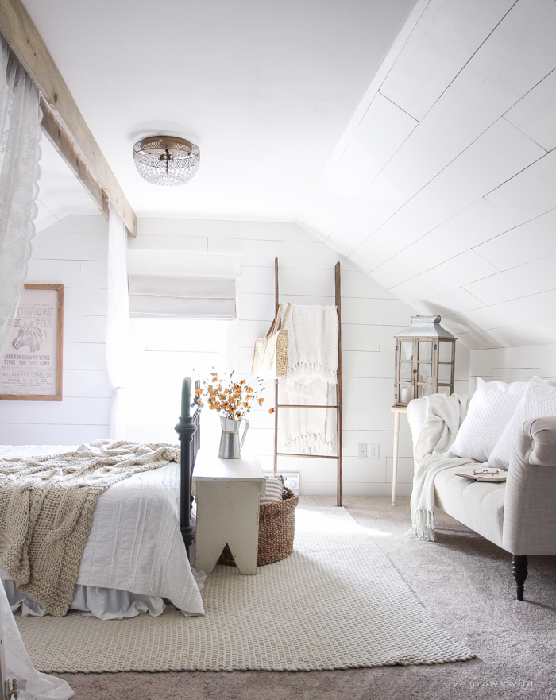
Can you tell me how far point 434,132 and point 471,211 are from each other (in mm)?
483

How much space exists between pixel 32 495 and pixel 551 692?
197 centimetres

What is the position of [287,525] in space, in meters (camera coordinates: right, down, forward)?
(0.05, 0.93, 2.86)

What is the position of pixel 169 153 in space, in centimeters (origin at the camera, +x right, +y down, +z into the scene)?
(-57, -103, 284)

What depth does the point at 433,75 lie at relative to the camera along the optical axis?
1932 mm

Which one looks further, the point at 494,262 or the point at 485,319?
the point at 485,319

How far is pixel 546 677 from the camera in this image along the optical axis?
1.76 m

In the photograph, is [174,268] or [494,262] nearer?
[494,262]

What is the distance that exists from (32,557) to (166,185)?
1.95 meters

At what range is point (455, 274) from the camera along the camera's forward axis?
3209mm

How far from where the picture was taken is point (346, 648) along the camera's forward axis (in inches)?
76.4

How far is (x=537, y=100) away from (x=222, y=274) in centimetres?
280

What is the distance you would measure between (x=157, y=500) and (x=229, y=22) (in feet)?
5.90

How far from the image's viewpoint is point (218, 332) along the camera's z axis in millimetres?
4332

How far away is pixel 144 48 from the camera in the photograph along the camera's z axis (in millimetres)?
2000

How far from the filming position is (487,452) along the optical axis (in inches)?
118

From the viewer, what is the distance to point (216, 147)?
2.90 m

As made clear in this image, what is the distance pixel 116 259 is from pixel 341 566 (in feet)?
7.90

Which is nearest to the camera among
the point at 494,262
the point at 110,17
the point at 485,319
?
the point at 110,17

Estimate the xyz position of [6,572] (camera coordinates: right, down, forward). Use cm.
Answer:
(-104, 85, 209)

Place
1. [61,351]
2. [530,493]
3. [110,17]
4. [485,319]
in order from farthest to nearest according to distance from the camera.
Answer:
[61,351] > [485,319] > [530,493] > [110,17]

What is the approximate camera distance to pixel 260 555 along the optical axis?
2.77 m
